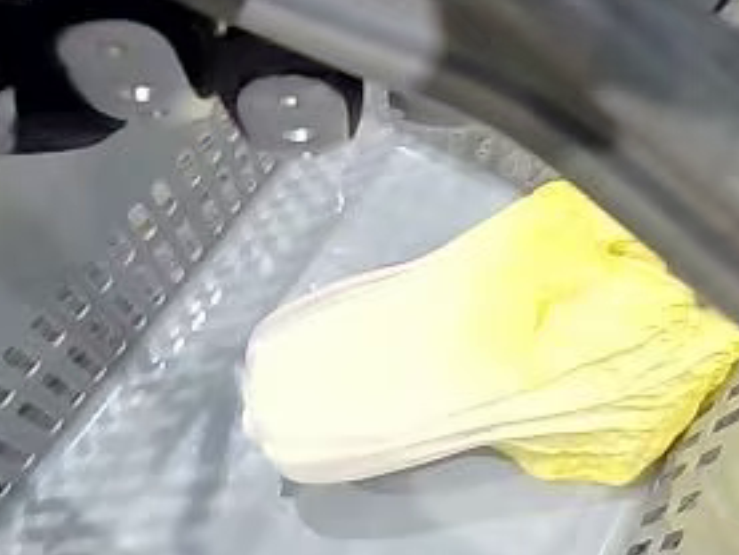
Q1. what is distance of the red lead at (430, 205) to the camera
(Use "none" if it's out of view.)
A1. none

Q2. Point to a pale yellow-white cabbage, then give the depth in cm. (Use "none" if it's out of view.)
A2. (494, 364), 30.1 cm

